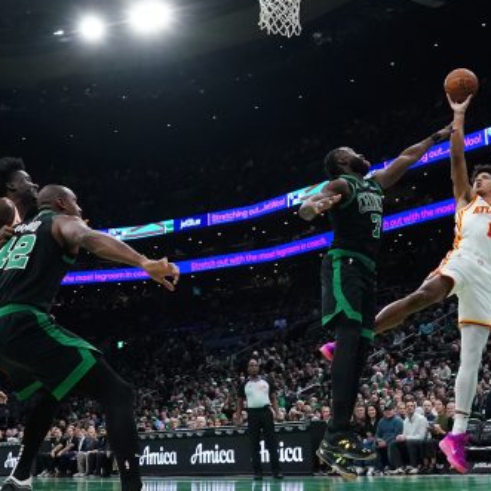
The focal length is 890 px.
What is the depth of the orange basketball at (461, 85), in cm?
681.2
